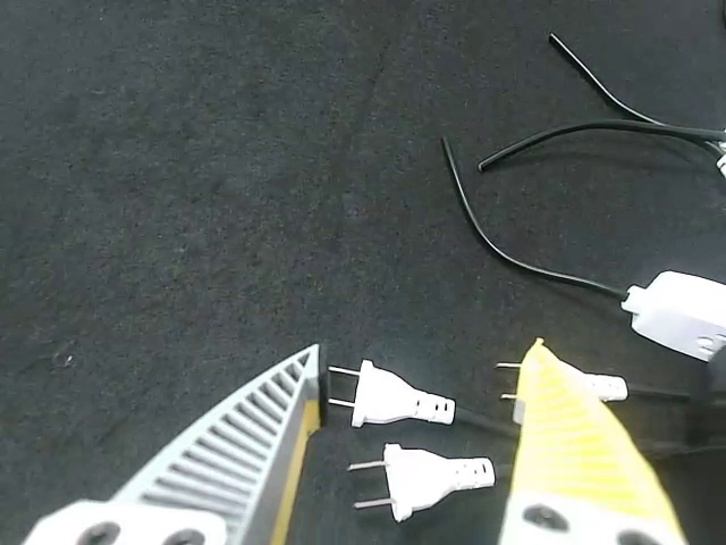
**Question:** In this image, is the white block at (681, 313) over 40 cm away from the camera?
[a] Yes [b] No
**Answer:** b

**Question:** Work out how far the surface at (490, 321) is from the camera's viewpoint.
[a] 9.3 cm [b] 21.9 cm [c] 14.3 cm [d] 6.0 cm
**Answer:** b

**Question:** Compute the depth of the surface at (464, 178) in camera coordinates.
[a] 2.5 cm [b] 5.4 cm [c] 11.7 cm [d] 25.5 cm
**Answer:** d

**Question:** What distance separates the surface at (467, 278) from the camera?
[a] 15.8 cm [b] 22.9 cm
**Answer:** b

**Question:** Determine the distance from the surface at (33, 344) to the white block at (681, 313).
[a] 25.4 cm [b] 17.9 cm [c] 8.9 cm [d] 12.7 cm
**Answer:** a

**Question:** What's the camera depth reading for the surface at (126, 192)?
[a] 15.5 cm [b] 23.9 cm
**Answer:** b

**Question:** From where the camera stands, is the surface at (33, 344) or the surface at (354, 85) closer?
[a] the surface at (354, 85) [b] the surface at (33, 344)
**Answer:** b

